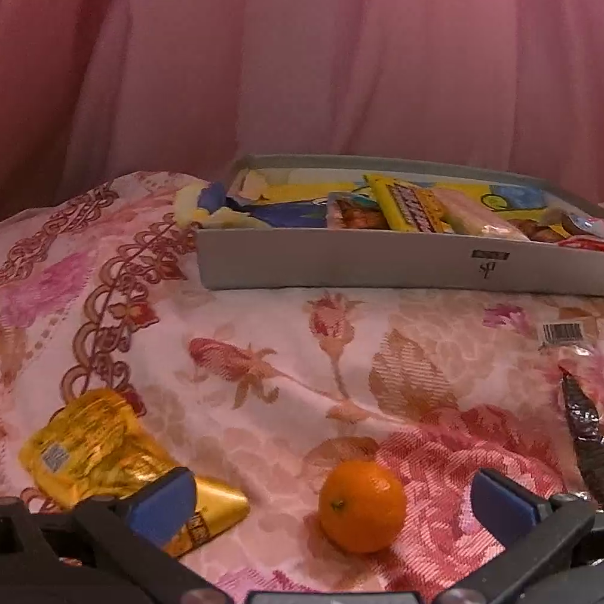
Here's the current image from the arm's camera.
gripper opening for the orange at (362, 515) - 3.7 cm
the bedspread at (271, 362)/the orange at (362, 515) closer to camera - the orange
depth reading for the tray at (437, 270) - 24.4 cm
